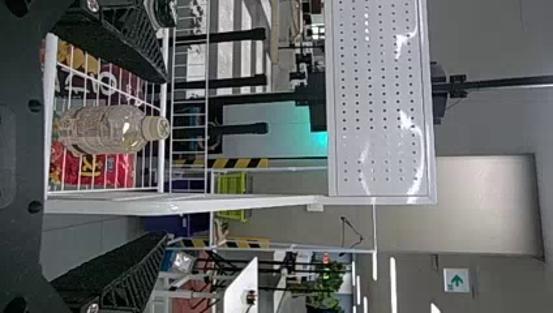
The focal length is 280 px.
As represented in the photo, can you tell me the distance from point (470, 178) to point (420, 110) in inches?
69.03

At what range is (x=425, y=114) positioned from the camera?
514mm

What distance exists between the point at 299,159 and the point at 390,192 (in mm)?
1645

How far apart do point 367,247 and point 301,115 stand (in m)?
1.068

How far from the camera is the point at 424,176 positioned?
0.505 meters

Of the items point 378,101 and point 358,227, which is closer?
point 378,101

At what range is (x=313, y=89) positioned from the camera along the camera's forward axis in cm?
140.9

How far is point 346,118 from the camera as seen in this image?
1.735 feet

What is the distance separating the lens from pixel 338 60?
0.540 m

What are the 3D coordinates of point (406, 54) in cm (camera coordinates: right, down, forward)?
(24.0, -19.3, 52.8)

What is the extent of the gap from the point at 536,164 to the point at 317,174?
1.476 metres

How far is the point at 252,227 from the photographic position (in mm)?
2145

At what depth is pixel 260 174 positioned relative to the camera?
2.164 metres

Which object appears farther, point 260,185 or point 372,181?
point 260,185

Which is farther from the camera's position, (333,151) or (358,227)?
(358,227)

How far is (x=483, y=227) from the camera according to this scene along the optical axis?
1857 mm

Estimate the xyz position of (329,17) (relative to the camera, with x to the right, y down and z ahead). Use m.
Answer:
(0.099, -0.272, 0.550)

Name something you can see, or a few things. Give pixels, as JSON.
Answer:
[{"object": "side tube", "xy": [131, 206]}]
